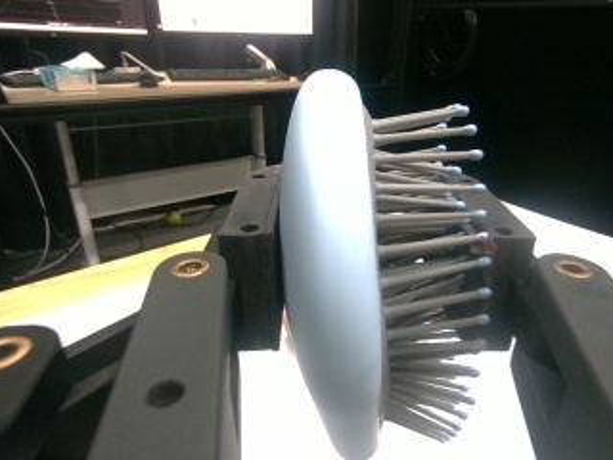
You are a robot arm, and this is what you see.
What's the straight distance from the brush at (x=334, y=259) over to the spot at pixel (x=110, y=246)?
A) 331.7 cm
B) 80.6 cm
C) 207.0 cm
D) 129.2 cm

C) 207.0 cm

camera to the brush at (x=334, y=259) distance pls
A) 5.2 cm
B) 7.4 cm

B) 7.4 cm

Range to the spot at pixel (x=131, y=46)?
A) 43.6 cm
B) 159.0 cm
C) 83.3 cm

B) 159.0 cm

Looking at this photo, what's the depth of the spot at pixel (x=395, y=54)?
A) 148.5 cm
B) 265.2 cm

A) 148.5 cm

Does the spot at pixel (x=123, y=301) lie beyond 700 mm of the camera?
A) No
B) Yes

A) No

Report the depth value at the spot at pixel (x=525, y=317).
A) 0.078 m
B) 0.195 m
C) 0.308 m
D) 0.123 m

A) 0.078 m

